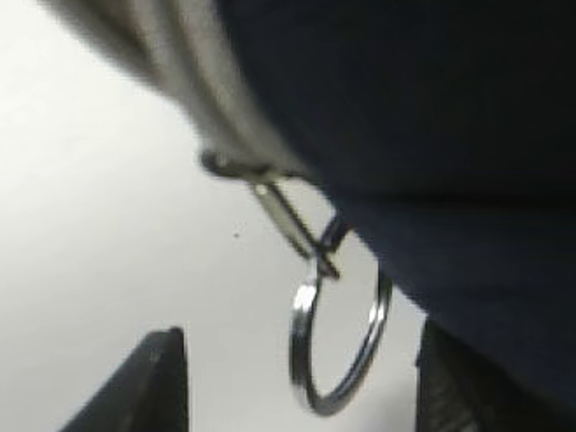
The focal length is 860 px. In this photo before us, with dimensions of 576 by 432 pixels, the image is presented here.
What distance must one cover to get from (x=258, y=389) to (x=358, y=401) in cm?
2.2

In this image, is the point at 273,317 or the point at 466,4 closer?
the point at 466,4

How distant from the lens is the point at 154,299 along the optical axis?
0.652 feet

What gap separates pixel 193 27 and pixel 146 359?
0.183ft

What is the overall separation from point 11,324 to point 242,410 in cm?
6.6

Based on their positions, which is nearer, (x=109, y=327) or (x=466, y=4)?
(x=466, y=4)

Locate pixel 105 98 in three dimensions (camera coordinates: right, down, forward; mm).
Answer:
(-50, -32, 235)

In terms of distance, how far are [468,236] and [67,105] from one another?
0.580ft

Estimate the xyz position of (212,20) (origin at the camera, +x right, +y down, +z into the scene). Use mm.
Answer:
(-5, -13, 59)

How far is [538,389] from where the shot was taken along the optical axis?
10.3 cm

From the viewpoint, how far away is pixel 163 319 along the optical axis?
7.70 inches

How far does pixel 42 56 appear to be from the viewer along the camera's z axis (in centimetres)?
25.3

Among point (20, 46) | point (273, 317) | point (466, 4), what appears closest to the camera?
point (466, 4)

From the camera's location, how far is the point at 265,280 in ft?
0.628

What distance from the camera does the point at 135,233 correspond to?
21.0cm

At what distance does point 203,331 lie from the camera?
191 mm

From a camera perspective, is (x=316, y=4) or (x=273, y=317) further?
(x=273, y=317)

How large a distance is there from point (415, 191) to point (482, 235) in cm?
1.1

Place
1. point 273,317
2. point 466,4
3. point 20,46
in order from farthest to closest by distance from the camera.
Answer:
point 20,46 → point 273,317 → point 466,4

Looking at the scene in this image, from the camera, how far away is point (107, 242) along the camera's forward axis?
0.694 feet

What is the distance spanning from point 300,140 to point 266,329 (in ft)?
0.394

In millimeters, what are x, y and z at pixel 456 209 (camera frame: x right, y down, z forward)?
(16, -1, 81)

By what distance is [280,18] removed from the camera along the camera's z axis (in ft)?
0.188
